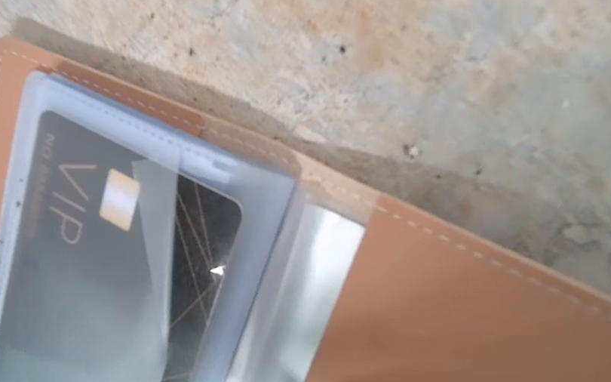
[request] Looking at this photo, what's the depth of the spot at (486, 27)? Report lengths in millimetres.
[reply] I'd say 104 mm.
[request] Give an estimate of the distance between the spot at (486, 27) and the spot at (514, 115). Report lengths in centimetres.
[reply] The distance is about 1.7 cm.
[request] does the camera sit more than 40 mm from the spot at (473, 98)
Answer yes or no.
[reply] Yes
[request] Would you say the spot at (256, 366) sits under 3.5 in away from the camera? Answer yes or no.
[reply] No
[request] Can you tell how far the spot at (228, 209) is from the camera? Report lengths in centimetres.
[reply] Approximately 11.4 cm.
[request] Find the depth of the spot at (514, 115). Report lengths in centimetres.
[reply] 10.6 cm, roughly.
